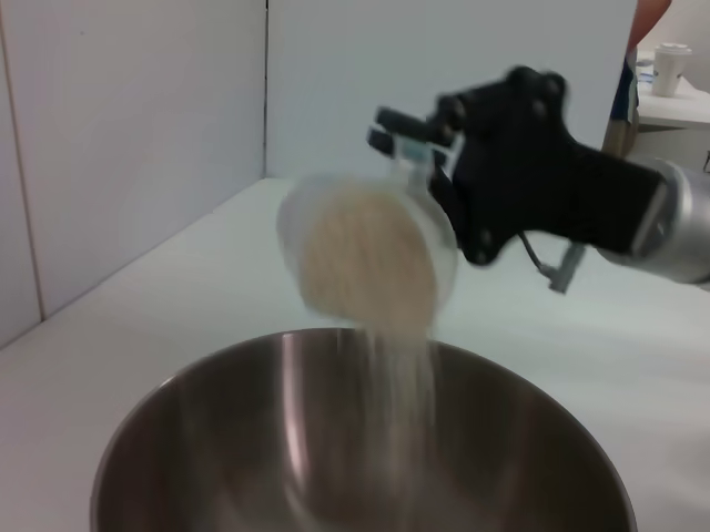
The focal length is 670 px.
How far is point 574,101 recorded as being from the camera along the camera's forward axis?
72.8 cm

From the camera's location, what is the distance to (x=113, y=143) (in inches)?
22.19

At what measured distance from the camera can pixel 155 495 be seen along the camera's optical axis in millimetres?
313

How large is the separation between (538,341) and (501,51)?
340 millimetres

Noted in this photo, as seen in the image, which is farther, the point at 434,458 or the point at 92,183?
the point at 92,183

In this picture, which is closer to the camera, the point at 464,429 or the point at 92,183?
the point at 464,429

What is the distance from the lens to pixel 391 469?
1.269 feet

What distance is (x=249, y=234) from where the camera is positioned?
2.315 feet

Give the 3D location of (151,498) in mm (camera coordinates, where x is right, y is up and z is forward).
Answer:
(-89, -104, 310)

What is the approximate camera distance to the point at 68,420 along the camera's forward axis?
43.4cm

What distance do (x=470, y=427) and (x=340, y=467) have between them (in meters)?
0.079

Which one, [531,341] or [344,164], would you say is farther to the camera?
[344,164]

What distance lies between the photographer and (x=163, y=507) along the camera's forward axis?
31.7cm

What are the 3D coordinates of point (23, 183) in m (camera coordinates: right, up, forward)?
(-0.227, 0.060, 0.478)

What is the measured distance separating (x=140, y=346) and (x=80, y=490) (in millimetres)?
145

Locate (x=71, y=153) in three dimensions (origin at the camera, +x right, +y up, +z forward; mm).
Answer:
(-210, 88, 518)

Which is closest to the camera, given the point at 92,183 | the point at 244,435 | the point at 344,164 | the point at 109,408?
the point at 244,435

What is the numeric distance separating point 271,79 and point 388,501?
1.898 ft

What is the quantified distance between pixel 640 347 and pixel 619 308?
6.3cm

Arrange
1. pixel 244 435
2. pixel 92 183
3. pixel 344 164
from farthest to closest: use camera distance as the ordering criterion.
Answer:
pixel 344 164 > pixel 92 183 > pixel 244 435

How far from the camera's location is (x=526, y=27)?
0.710 m

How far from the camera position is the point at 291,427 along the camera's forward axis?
383mm

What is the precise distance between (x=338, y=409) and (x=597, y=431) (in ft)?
0.614
